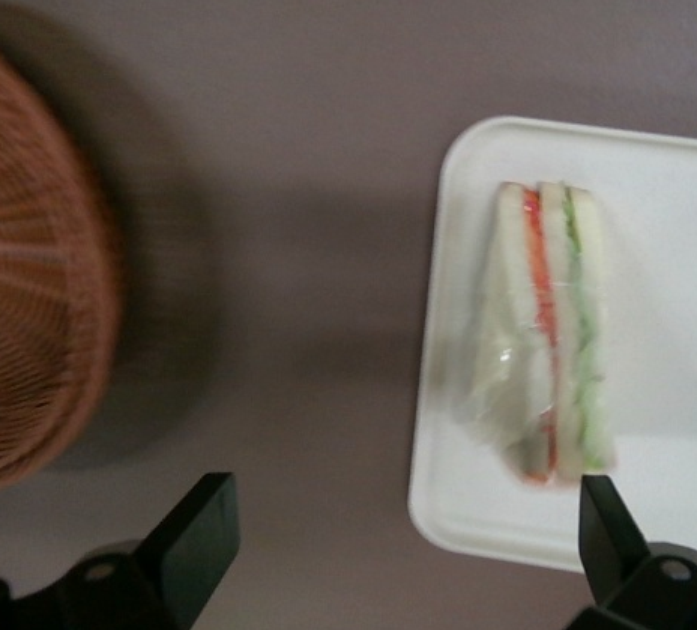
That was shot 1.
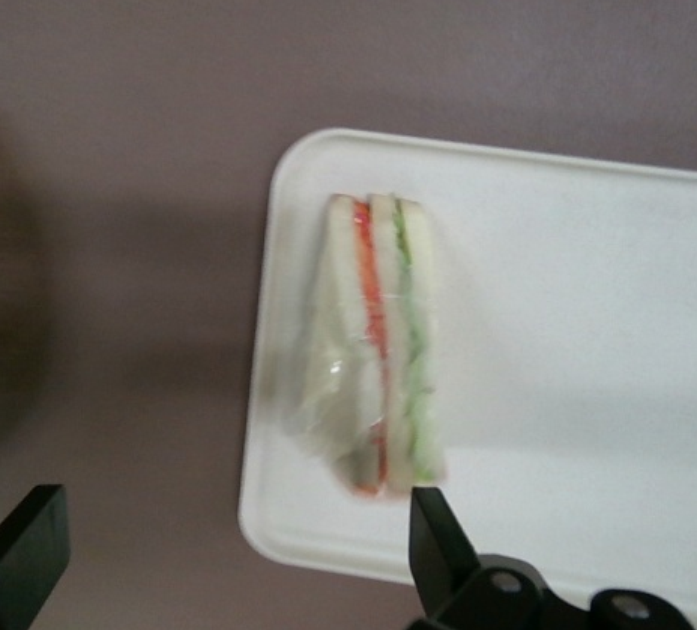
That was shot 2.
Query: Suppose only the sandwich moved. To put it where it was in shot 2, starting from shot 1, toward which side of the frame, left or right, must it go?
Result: left
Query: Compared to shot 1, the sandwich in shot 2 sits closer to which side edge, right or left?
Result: left
